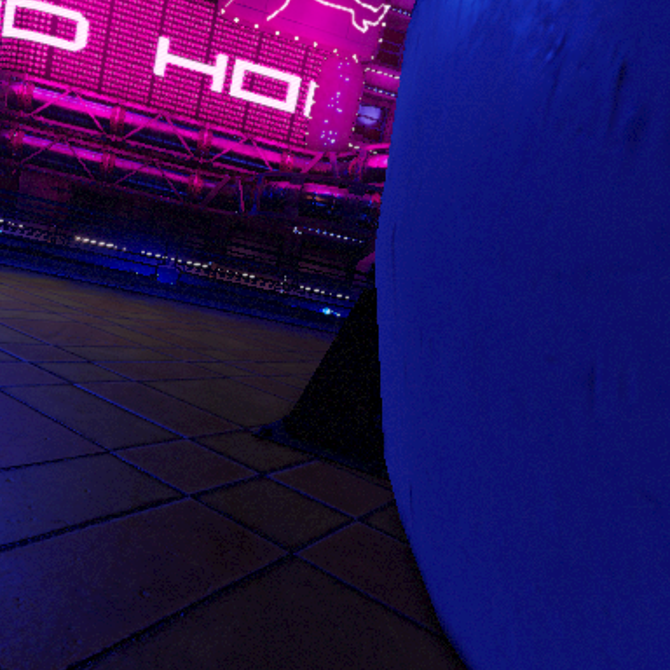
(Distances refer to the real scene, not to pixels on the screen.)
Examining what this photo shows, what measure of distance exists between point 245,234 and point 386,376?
121 ft

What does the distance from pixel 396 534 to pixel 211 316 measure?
6522 mm

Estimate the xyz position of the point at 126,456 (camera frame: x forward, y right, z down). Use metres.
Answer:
(2.07, -0.82, 0.48)

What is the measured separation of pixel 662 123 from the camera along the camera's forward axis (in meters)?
0.66

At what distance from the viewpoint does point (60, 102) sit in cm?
3051

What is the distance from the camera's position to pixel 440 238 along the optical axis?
3.87 ft

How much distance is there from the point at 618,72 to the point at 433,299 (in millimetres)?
563

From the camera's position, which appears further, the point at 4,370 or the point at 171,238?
the point at 171,238

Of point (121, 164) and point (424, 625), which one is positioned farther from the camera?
point (121, 164)

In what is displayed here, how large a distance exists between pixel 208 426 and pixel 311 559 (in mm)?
1229

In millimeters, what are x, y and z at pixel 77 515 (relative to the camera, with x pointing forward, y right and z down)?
(1527, -760, 533)

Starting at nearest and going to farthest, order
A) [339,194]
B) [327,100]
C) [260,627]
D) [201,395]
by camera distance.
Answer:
[260,627] < [201,395] < [339,194] < [327,100]

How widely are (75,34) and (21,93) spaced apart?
4731 mm

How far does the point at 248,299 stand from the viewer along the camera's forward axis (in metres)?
13.4

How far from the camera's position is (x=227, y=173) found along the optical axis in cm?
3543

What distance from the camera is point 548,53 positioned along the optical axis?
0.89 meters

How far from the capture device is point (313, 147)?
3588 centimetres

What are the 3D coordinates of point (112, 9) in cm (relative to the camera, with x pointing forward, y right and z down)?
(3182, -1275, -1831)

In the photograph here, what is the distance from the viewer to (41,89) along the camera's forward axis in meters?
30.3

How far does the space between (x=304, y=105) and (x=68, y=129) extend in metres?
14.1

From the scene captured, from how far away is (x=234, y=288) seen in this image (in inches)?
978

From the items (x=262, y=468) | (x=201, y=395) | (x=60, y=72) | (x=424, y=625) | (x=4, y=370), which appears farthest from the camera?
(x=60, y=72)

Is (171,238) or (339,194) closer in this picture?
(339,194)
